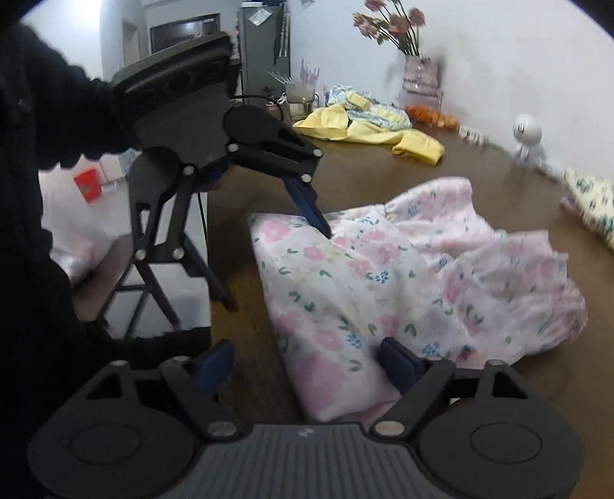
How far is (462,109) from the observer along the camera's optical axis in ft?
2.44

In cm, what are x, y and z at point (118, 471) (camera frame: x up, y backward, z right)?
(-3.5, -3.4, -3.4)

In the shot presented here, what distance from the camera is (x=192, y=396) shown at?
69 mm

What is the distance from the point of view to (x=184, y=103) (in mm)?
171

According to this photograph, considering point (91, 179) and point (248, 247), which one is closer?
point (248, 247)

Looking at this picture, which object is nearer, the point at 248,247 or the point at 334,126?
the point at 248,247

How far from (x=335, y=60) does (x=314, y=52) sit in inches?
18.26

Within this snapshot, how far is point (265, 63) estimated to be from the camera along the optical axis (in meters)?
2.39

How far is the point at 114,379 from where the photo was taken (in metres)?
0.07

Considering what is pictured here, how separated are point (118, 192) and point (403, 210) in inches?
113.30

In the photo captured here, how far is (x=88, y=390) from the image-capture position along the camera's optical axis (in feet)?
0.20

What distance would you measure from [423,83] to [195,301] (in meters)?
1.28

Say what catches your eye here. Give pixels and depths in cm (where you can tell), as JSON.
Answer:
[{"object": "brown table", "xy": [480, 169], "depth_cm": 44.8}, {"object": "folded green-and-blue floral cloth", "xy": [591, 207]}, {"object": "pink floral garment", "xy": [384, 269]}, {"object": "dark sleeve", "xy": [58, 115]}]

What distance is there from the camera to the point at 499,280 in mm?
171

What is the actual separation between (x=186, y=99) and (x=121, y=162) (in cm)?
295.3

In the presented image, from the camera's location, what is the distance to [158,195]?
174 millimetres

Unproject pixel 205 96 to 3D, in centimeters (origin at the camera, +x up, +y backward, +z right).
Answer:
(13.8, -17.4, -7.8)

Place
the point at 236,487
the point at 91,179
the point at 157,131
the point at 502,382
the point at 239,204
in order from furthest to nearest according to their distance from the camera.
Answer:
the point at 91,179 → the point at 239,204 → the point at 157,131 → the point at 502,382 → the point at 236,487
